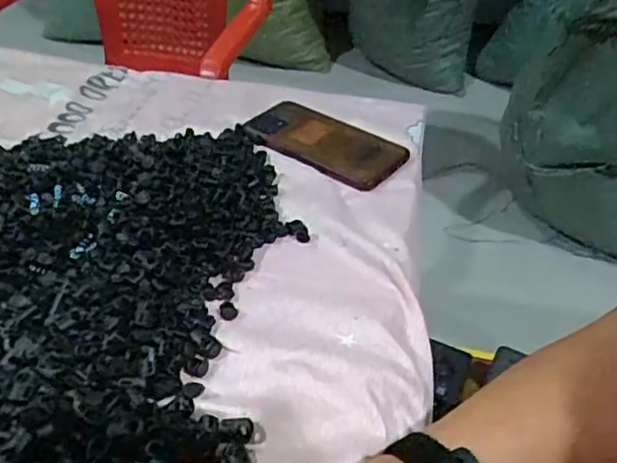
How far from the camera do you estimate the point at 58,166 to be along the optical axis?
51.7cm

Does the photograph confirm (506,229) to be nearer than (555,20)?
No

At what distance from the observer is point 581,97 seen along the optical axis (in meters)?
1.044

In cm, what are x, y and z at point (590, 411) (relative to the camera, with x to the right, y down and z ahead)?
(14.2, 9.0, 31.0)

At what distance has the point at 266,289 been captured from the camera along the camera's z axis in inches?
18.49

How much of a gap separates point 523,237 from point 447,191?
0.666 ft

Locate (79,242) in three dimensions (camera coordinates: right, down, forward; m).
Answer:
(-0.179, 0.009, 0.480)

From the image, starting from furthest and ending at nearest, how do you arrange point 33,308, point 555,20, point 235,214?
point 555,20 → point 235,214 → point 33,308

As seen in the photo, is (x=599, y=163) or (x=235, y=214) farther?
(x=599, y=163)

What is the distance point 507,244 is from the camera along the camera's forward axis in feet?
4.224

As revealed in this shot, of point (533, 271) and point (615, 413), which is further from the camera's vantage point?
point (533, 271)

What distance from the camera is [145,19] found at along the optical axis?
1.134 meters

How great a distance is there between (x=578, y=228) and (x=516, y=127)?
0.817ft

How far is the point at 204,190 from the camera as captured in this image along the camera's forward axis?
1.703 feet

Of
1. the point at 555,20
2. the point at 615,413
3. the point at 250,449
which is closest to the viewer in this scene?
the point at 615,413

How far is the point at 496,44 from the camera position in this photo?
1.894 metres

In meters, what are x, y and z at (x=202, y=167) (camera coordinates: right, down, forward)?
(-0.092, -0.056, 0.535)

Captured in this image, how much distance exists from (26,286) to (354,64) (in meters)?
1.721

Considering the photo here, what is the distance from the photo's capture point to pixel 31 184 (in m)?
0.503

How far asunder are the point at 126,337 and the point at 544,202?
1.035 m

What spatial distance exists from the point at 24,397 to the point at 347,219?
0.918 feet

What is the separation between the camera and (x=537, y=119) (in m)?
1.134

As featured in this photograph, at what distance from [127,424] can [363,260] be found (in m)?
0.216
